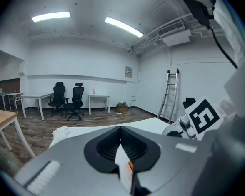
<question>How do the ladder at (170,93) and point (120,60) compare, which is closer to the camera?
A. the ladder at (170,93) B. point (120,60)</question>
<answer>A.</answer>
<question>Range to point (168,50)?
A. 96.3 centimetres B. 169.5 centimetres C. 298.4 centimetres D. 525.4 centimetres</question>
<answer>B.</answer>
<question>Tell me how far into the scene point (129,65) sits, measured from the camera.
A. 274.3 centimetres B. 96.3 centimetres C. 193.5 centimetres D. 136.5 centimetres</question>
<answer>A.</answer>
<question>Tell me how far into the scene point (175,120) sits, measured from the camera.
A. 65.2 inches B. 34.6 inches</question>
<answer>A.</answer>
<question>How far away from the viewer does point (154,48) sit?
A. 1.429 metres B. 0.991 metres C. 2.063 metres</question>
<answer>C.</answer>
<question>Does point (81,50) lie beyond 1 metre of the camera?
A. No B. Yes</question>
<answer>B.</answer>
